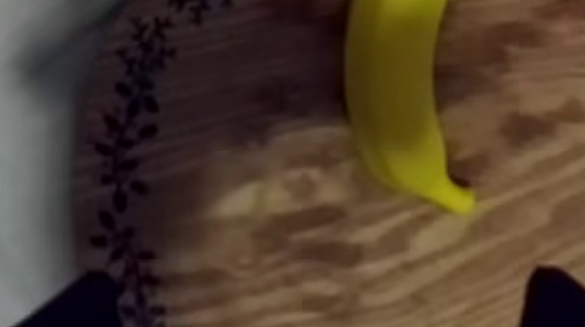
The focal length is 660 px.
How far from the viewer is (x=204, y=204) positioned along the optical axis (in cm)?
26.6

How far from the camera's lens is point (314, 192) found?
0.272 metres

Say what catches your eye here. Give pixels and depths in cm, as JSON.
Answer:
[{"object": "board", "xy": [319, 268], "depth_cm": 27.9}, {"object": "banana", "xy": [412, 29], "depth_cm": 22.5}]

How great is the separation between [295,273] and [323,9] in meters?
0.111

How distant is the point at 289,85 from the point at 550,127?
0.384 ft

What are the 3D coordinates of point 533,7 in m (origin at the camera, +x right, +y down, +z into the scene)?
(0.102, -0.067, 0.263)

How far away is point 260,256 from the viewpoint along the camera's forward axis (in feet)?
0.903

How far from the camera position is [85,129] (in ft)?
0.818

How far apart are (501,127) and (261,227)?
11.0 centimetres

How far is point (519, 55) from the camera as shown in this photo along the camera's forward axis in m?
0.268

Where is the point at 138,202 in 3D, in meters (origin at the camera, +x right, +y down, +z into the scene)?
(-0.062, 0.016, 0.260)

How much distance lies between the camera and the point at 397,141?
24.1 cm

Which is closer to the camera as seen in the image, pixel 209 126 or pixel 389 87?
pixel 389 87

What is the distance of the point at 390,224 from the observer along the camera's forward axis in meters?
0.279

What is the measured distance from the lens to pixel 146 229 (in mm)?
263

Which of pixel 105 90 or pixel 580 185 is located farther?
pixel 580 185

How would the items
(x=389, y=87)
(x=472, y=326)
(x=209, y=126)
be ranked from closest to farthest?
(x=389, y=87) → (x=209, y=126) → (x=472, y=326)

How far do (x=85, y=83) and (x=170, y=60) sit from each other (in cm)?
3.7
